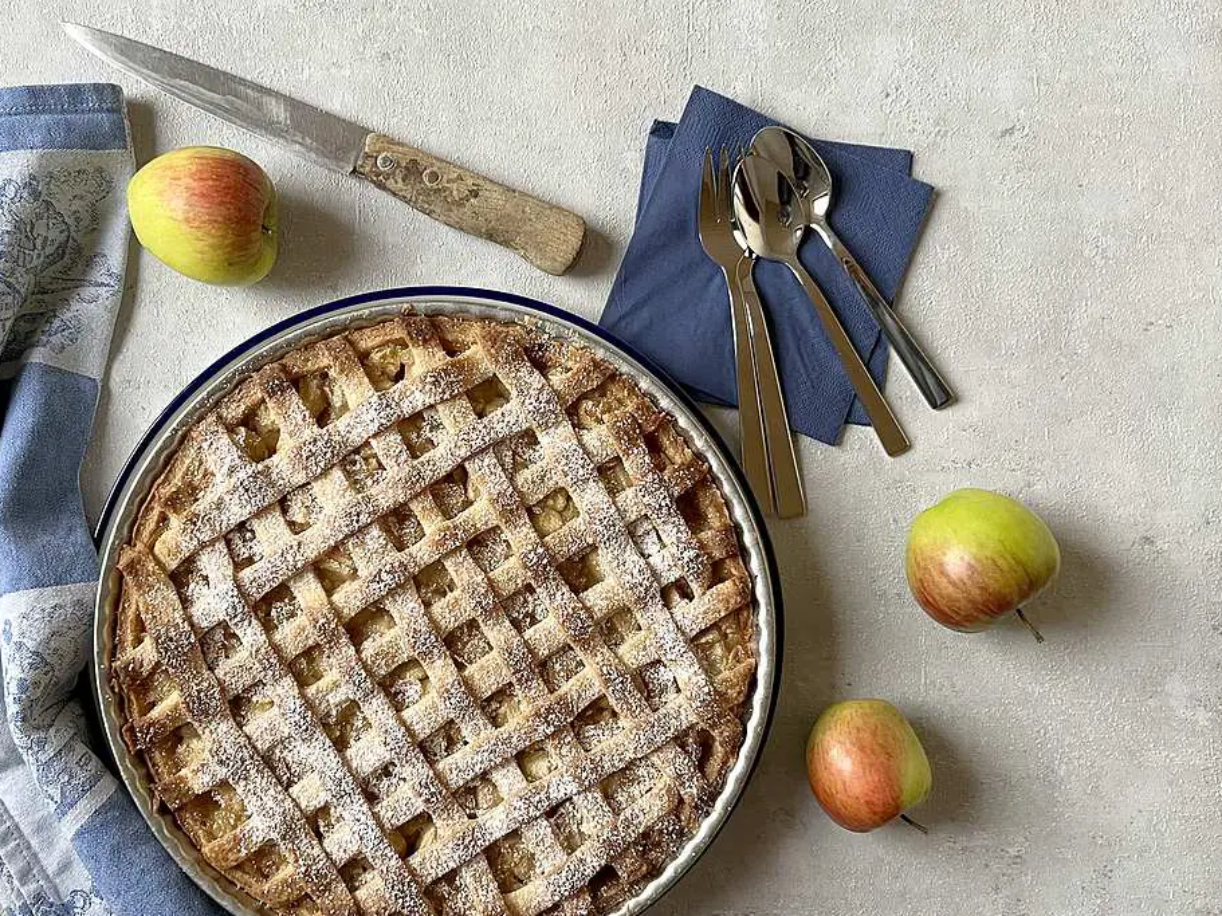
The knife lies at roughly 66.3 cm from the camera.
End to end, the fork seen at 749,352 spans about 16.6 cm.
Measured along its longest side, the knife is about 24.4 cm.
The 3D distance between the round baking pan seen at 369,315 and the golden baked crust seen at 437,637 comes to 13.8 cm.
